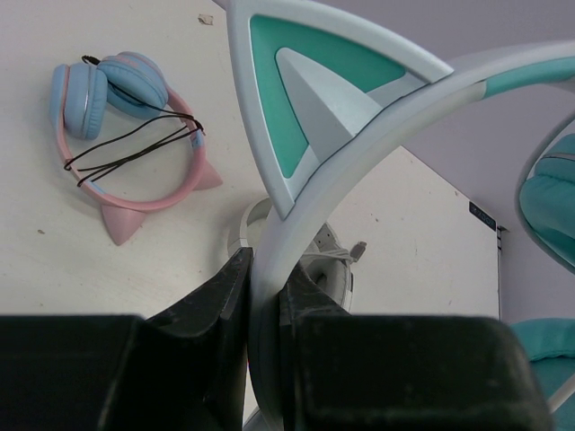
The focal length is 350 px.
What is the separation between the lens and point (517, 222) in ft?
2.965

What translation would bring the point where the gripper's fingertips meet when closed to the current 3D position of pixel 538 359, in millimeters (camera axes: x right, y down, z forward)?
(117, 44, 2)

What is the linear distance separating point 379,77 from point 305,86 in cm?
1.7

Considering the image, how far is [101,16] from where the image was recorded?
1.655 ft

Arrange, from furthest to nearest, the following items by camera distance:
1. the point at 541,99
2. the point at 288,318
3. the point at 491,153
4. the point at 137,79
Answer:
the point at 491,153 → the point at 541,99 → the point at 137,79 → the point at 288,318

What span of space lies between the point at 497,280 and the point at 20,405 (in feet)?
3.165

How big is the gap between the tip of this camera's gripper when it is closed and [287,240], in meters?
0.060

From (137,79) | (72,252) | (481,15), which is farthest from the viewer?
(481,15)

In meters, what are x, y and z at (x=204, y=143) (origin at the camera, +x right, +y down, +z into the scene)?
(-0.106, -0.106, 0.492)

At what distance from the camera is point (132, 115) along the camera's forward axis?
1.554 feet

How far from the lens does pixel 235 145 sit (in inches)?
21.93

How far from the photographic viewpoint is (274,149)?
85 mm

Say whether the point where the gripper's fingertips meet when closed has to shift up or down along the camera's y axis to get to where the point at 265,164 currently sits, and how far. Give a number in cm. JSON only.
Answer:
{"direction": "up", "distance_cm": 3.0}

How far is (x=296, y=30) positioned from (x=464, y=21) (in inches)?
23.56

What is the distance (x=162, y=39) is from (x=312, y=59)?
0.562 metres

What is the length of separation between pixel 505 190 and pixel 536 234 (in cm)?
82.6

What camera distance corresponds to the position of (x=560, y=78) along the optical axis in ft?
0.261

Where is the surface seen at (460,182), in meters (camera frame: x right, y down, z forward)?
(0.429, -0.087, 0.838)

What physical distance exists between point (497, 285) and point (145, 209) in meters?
0.793

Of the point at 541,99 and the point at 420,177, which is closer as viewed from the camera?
the point at 541,99

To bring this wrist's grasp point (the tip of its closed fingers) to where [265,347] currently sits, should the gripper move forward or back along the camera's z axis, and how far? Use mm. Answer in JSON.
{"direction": "back", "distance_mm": 48}

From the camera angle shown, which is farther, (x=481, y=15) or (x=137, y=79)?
(x=481, y=15)

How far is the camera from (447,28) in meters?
0.552

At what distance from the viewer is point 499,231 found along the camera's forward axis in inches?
36.37

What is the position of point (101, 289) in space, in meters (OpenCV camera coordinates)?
(-0.206, 0.081, 0.401)

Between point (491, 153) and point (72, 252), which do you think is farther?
point (491, 153)

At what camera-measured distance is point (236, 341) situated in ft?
0.308
